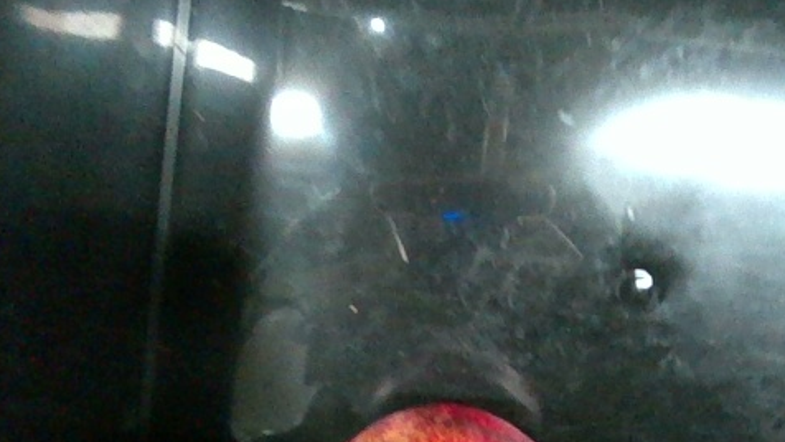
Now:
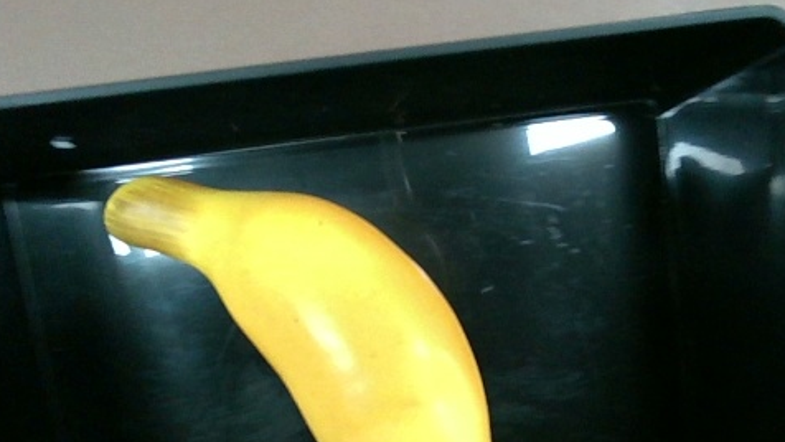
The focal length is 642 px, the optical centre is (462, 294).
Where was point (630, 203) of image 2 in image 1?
out of view
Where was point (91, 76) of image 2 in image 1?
out of view
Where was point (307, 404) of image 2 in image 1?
moved
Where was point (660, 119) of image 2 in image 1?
out of view
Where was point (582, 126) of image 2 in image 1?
out of view
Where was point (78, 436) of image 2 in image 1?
[188, 257]
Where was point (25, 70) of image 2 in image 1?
out of view
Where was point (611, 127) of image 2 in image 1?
out of view
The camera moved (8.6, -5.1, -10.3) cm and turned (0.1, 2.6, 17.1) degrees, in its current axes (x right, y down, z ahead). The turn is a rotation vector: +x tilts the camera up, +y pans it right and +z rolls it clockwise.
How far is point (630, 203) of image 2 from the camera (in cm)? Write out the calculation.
Same point in image 1: out of view, so can't triangulate
Depth ~ 30.1 cm
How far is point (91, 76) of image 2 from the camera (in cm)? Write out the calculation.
Same point in image 1: out of view, so can't triangulate
Depth ~ 28.1 cm
